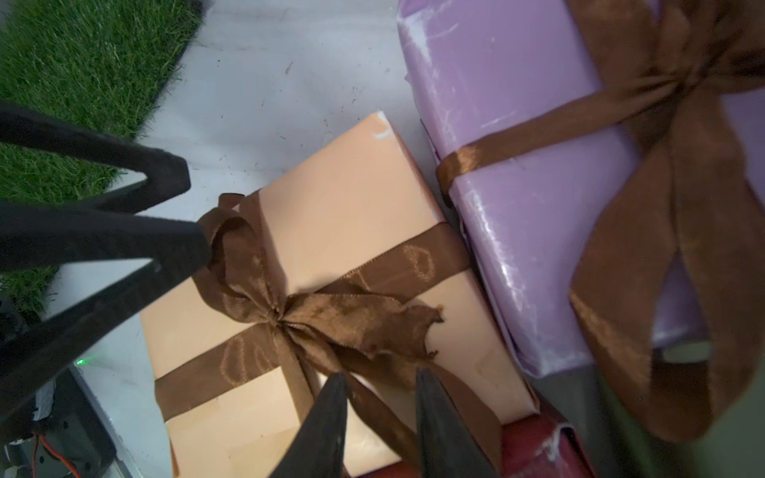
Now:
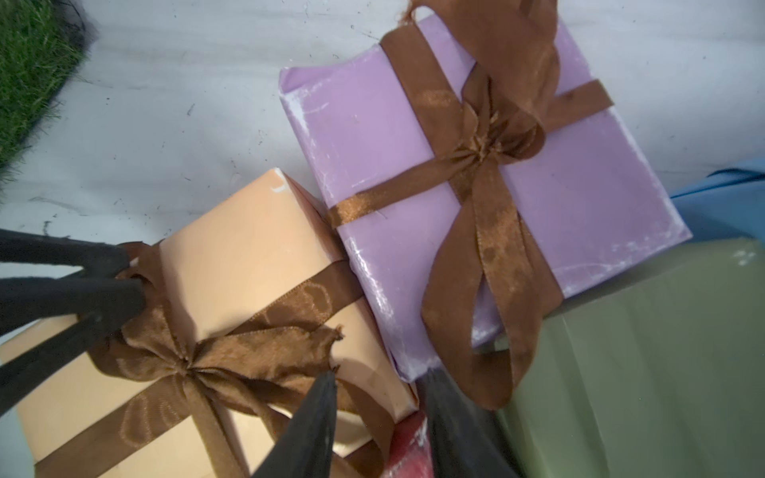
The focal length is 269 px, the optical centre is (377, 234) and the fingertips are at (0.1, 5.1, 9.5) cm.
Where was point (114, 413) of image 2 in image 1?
[216, 349]
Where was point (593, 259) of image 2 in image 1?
out of view
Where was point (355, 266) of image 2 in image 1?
[475, 226]
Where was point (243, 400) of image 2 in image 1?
[329, 364]
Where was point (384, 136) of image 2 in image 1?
[530, 63]
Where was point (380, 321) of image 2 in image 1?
[502, 297]
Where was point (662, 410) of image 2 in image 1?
out of view
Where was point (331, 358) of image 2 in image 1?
[427, 341]
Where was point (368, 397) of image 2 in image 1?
[467, 389]
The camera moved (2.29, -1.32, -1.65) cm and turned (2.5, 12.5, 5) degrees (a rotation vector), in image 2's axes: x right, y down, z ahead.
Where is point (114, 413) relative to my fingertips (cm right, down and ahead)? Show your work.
Match in image 1: (216, 349)
Lens distortion: small
With the camera's turn undone = (216, 349) rotated by (-2.5, -12.5, -5) degrees = (132, 405)
Parallax in x = 132 - 114 = 18 px
Pixels from centre = 132 - 377 = -245 px
Depth = (focal length · move right - pixels from centre · move ahead) / parallax = (269 · 2.29 - (-245) · (-1.65)) / 18 = (616.01 - 404.25) / 18 = 211.76 / 18 = 11.8 cm
Right of the camera ≈ -11.6 cm
Down from the camera ≈ 7.4 cm
From the fingertips = (right, down, depth) - fingertips = (-11.6, 7.4, 11.8) - (0.1, 5.1, 9.5) = (-11.7, 2.3, 2.3) cm
Between the fingers? no
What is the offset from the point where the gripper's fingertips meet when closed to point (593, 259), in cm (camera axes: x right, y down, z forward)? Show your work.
Match in image 1: out of view, so can't triangulate
Depth ≈ 10.9 cm
Right of the camera = (x - centre x) · depth / focal length = (593 - 377) · 10.9 / 269 = 8.8 cm
Down from the camera = (y - centre y) · depth / focal length = (259 - 234) · 10.9 / 269 = 1.0 cm
From the fingertips = (right, down, depth) - fingertips = (8.8, 1.0, 10.9) - (0.1, 5.1, 9.5) = (8.7, -4.1, 1.4) cm
Between the fingers? no
